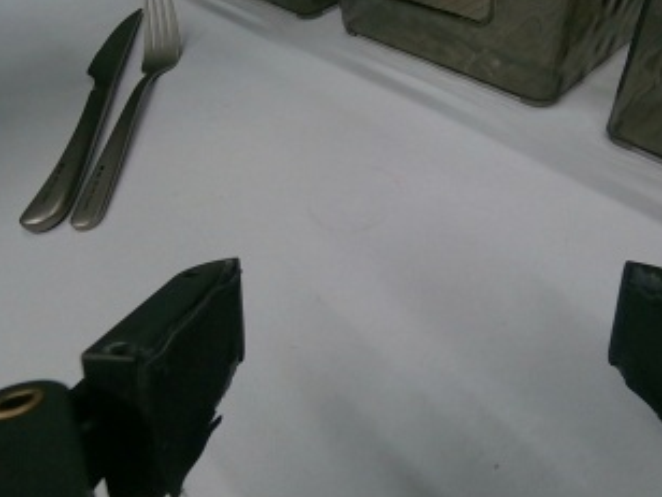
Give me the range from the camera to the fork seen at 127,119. 0.265 m or so.
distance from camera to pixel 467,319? Estimated at 0.149 m.
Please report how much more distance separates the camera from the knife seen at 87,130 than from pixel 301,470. The knife seen at 87,130 sits 0.133 m further back.
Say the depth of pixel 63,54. Looks like 0.343 m.
